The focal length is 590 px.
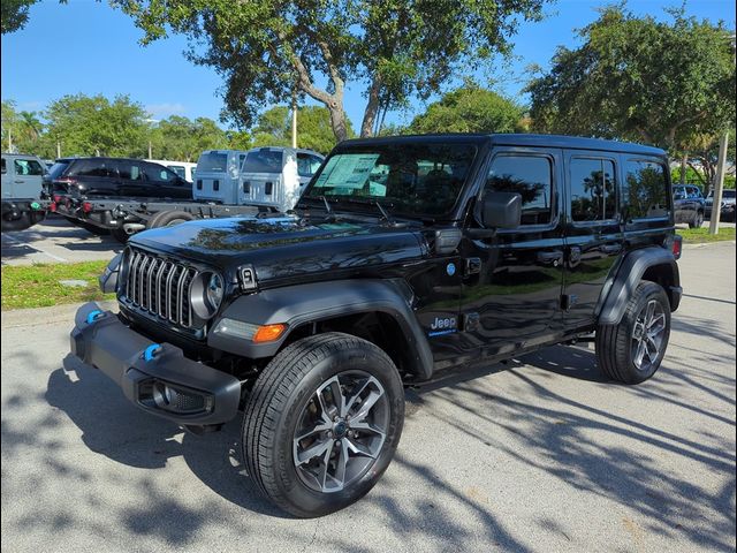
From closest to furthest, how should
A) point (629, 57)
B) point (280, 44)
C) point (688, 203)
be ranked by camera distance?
point (280, 44) < point (629, 57) < point (688, 203)

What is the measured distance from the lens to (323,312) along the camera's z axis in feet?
9.02

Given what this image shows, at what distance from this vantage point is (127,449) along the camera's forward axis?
11.2 ft

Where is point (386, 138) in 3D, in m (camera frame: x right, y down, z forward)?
(0.13, -0.98, 4.22)

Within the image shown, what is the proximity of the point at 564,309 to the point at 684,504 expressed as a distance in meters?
1.45

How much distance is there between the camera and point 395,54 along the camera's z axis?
10570 millimetres

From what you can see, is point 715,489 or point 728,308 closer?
point 715,489

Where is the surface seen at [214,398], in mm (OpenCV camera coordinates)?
(-665, 525, 2553)

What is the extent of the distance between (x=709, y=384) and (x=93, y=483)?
187 inches

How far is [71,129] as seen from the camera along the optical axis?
123 feet

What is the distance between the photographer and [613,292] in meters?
4.48

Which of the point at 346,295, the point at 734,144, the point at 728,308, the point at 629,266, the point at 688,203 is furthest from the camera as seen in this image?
the point at 734,144

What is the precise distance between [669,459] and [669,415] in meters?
0.76

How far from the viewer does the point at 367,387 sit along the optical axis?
3.02 meters

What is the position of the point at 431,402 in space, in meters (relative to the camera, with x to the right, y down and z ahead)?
(0.46, 0.92, 4.32)

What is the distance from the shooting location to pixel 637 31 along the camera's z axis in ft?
51.2

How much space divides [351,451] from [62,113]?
43.8 metres

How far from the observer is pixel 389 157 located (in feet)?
13.3

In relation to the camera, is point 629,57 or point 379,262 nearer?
point 379,262

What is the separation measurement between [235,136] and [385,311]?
1580 inches

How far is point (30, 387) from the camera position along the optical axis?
14.0 feet

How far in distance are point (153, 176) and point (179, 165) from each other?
8456mm

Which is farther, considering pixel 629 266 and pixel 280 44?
pixel 280 44
